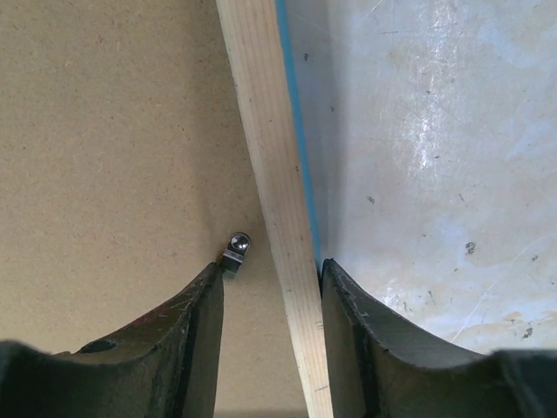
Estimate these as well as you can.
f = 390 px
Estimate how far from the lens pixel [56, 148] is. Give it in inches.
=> 5.4 inches.
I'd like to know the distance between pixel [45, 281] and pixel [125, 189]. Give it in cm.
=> 6.9 centimetres.
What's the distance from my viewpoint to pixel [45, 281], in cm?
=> 17.4 centimetres.
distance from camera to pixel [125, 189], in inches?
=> 5.7 inches.
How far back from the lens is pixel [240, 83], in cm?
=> 11.1 centimetres.
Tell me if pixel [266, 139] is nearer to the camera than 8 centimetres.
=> No.
